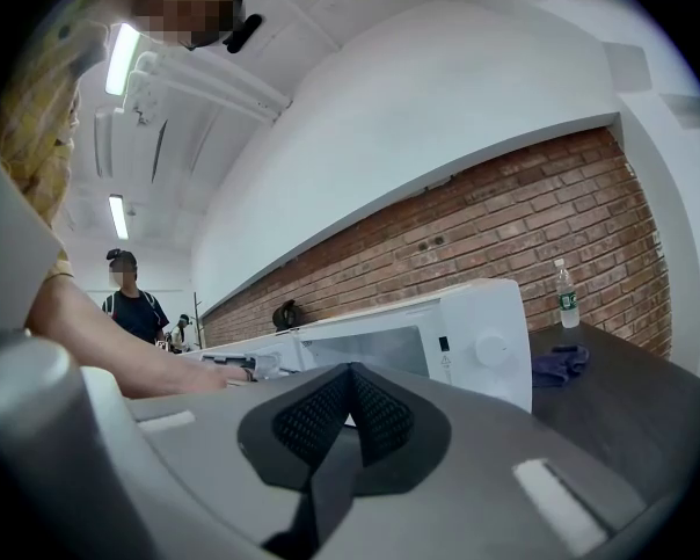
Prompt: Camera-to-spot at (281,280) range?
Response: 129.0 centimetres

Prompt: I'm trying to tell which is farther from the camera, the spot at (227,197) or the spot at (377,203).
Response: The spot at (227,197)

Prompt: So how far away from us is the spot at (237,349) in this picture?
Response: 29.5 centimetres

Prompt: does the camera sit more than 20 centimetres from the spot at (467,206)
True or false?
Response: True

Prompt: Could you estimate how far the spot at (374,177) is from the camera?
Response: 69.7 centimetres

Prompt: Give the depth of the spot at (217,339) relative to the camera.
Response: 247.5 centimetres

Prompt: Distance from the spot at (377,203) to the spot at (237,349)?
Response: 72.5 centimetres

